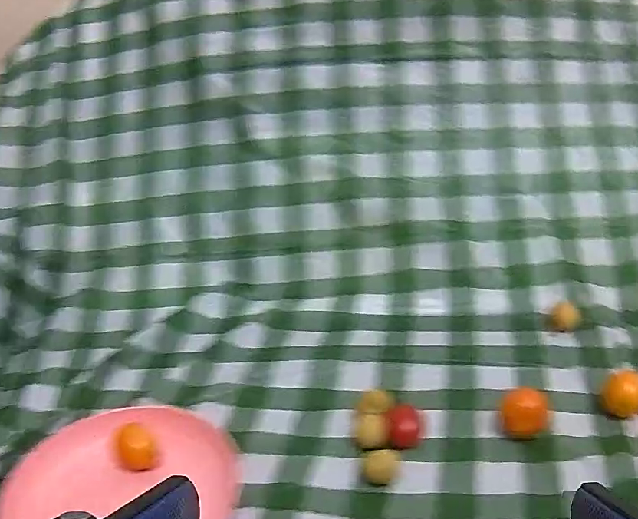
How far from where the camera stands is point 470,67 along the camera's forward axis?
0.66m

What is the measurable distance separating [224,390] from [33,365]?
233mm

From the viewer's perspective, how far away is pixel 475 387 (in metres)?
0.47

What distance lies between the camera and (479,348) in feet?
1.67

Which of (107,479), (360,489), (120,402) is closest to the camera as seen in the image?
(360,489)

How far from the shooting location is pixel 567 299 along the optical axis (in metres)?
0.54

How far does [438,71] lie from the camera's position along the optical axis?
2.169 ft

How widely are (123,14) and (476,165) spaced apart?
0.51 metres

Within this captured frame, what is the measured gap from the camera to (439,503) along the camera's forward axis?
1.179 feet

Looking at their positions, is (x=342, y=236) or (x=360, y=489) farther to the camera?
(x=342, y=236)

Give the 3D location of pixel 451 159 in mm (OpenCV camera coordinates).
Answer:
(150, -118, 645)

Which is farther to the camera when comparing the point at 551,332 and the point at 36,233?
the point at 36,233

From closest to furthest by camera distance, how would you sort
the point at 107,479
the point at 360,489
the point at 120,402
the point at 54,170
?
the point at 360,489 → the point at 107,479 → the point at 120,402 → the point at 54,170

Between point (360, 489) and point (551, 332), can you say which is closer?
point (360, 489)

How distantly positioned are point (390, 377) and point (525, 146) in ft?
1.07

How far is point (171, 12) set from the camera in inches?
27.45

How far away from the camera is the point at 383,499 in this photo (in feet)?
1.22

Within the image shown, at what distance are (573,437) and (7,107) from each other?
77.7 centimetres

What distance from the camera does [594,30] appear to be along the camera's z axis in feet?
2.03

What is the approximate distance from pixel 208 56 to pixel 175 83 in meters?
0.05

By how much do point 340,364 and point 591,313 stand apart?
0.25 metres

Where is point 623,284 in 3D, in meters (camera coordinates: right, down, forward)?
(0.312, 0.018, 0.532)

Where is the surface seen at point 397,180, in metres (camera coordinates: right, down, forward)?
(0.089, -0.092, 0.652)
